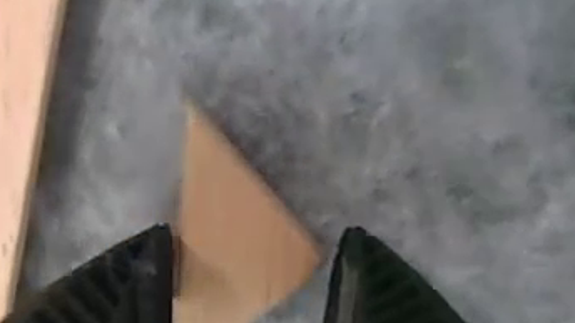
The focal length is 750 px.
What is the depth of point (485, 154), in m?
0.122
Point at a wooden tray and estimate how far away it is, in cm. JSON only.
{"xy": [32, 62], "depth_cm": 10.6}
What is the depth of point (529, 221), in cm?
12.6
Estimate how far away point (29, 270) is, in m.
0.127
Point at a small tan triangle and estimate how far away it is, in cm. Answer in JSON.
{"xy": [231, 261], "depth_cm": 12.2}
